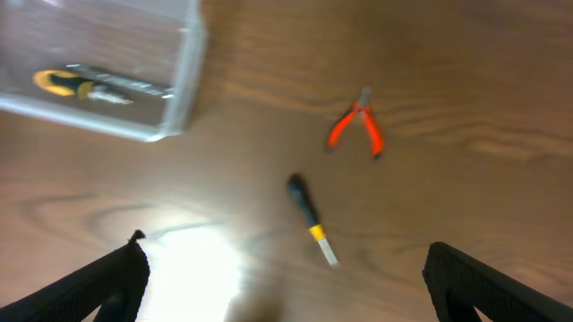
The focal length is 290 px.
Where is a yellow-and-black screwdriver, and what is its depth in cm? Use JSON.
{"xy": [297, 187], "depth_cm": 42.7}
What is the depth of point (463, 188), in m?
0.44
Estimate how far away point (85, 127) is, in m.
0.42
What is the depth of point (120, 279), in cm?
8.0
